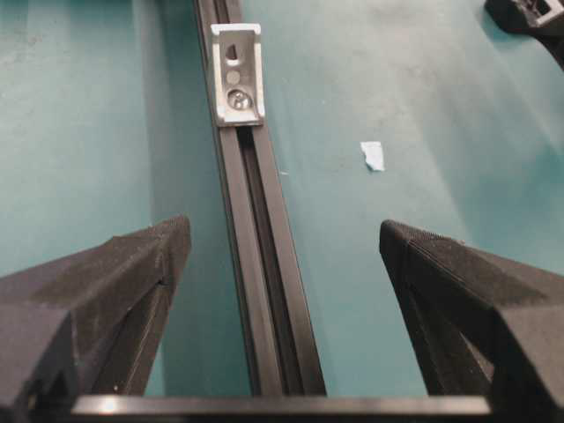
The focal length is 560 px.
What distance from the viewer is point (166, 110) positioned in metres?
0.268

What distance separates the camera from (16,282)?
0.360ft

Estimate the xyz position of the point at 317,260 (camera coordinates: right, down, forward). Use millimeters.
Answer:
(19, 22, 234)

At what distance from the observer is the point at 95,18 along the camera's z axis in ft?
0.980

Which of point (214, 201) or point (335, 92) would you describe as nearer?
point (214, 201)

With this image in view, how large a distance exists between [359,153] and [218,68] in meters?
0.088

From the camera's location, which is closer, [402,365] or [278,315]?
[278,315]

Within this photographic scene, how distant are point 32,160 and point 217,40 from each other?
0.322 feet

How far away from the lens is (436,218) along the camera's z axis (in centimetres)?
25.3

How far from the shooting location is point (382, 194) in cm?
25.7

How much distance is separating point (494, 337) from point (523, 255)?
17.4 centimetres

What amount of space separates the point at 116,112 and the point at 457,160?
16.6 centimetres

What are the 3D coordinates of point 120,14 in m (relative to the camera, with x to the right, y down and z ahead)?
(-0.083, -0.105, 0.303)

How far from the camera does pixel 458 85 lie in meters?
0.309

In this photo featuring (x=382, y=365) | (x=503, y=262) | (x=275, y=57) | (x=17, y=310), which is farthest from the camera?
(x=275, y=57)

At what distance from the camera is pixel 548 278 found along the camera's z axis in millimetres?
105

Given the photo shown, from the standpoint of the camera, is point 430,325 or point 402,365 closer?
point 430,325

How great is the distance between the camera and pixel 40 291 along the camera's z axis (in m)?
0.098

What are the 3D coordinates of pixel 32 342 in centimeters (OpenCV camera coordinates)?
(-3.8, 2.1, 8.8)

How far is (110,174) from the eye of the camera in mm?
243

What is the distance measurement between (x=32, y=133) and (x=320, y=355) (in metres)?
0.159

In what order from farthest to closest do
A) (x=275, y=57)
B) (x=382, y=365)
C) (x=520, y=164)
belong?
1. (x=275, y=57)
2. (x=520, y=164)
3. (x=382, y=365)
